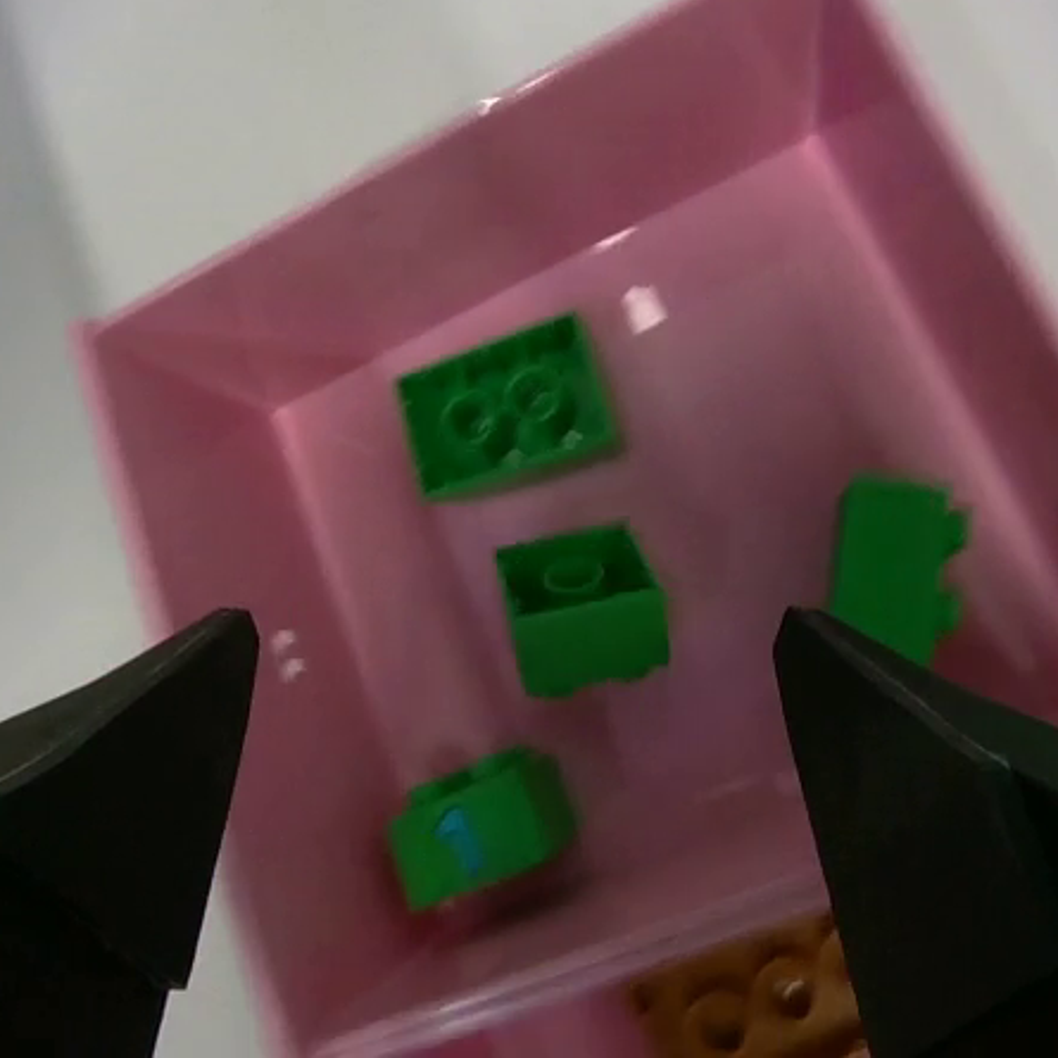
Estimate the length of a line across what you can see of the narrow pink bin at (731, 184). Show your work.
Physical size ~ 15.1 cm
Edges: (395, 160), (800, 911)
Apparent size = sqrt((800 - 395)**2 + (911 - 160)**2) = 853 px
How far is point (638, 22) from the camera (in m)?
0.169
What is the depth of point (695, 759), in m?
0.213
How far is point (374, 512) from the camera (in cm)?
24.5
